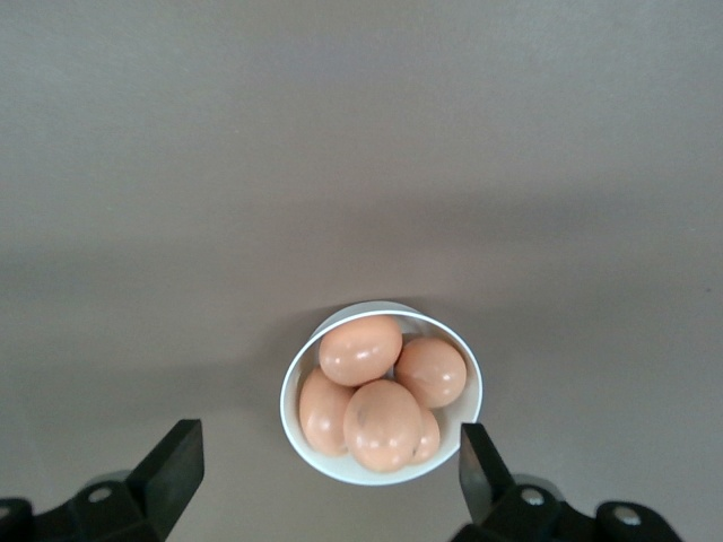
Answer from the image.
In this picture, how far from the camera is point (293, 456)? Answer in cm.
31.0cm
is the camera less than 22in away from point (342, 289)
Yes
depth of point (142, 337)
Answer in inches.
10.8in
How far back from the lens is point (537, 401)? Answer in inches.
12.3in
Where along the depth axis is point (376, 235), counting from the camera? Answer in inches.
10.6in
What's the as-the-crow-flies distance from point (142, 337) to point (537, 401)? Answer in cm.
27.2cm
